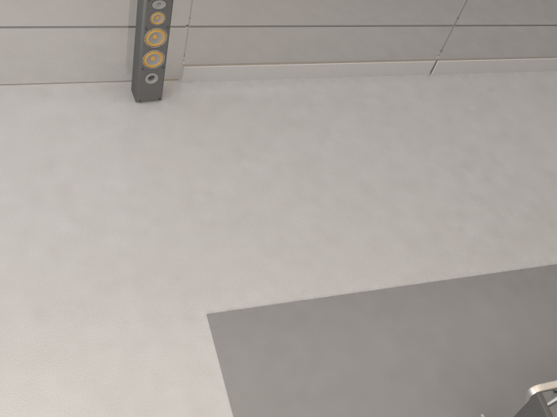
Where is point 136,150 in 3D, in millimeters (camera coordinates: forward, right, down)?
(3638, -757, -310)

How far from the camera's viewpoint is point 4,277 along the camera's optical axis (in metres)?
2.99

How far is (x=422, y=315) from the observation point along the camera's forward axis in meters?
3.37

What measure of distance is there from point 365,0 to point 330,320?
1.91 metres

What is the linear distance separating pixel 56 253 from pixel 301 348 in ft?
3.97

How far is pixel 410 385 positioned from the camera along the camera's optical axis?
310 centimetres

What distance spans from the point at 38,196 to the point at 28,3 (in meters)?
0.96

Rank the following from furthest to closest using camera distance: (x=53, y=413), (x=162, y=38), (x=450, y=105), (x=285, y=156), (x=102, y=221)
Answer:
(x=450, y=105), (x=285, y=156), (x=162, y=38), (x=102, y=221), (x=53, y=413)

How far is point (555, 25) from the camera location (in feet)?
15.2

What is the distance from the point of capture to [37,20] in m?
3.47

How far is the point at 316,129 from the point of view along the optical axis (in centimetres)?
406

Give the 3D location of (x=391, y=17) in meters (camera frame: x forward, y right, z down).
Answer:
(4.15, 0.68, -1.15)

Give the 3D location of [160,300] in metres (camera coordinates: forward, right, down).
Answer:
(3.09, -0.54, 0.42)

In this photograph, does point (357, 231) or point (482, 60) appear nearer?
point (357, 231)

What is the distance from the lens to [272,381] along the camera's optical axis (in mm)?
2957

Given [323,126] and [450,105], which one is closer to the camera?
[323,126]

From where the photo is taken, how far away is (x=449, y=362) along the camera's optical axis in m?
3.23

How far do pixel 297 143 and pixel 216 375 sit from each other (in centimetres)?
155

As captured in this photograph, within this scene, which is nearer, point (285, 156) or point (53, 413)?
point (53, 413)

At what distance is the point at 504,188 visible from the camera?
13.4 feet

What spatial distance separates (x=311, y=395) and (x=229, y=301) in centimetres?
58

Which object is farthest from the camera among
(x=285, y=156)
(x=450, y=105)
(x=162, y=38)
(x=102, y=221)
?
(x=450, y=105)

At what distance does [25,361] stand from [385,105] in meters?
2.65
